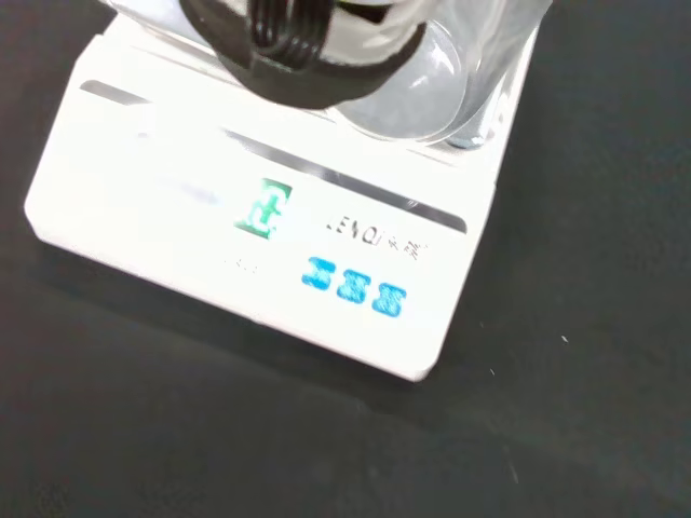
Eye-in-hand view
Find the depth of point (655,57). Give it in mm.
Approximately 419 mm.
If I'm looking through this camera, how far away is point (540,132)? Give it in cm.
37.7 cm or so.
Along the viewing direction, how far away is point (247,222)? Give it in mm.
287 mm, roughly.
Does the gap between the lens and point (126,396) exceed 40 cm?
Nope
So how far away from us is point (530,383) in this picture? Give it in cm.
31.0 cm from the camera.
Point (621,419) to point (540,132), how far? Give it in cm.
approx 16.3 cm
